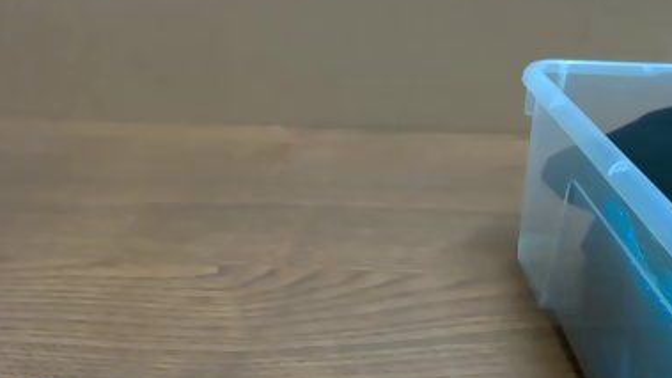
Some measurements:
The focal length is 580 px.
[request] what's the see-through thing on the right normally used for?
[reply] storing or carrying stuff
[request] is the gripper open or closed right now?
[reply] can't tell, no fingers clearly in view
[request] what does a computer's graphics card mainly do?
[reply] renders images for the display
[request] Between the point at (233,63) and the container at (639,281), what's closest to the camera?
[reply] The container at (639,281).
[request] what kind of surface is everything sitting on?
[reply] it's a brown surface with a wood grain look.
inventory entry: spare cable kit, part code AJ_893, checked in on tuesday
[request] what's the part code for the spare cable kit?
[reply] the part code is AJ_893.
